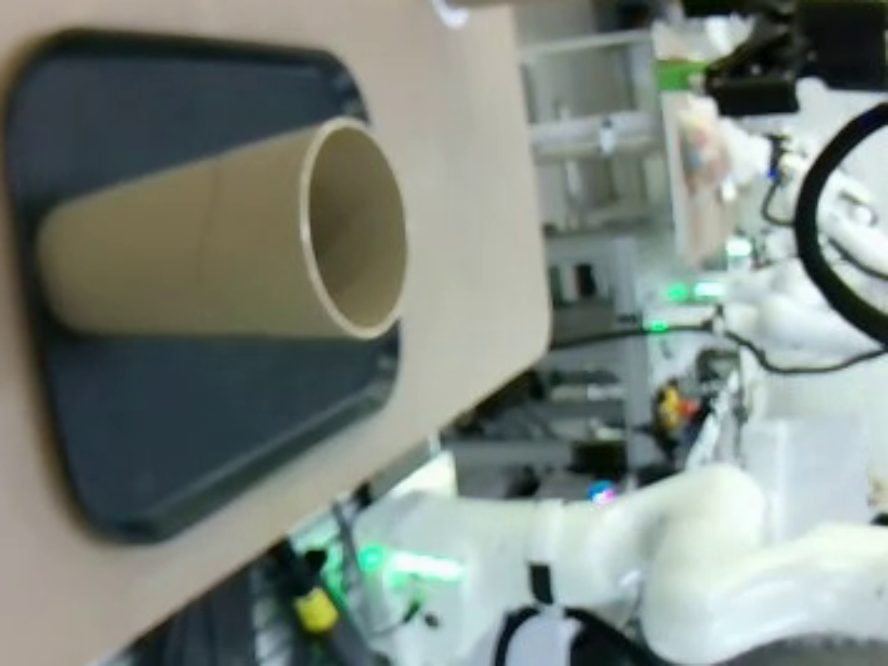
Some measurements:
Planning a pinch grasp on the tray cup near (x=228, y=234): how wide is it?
around 7.4 centimetres
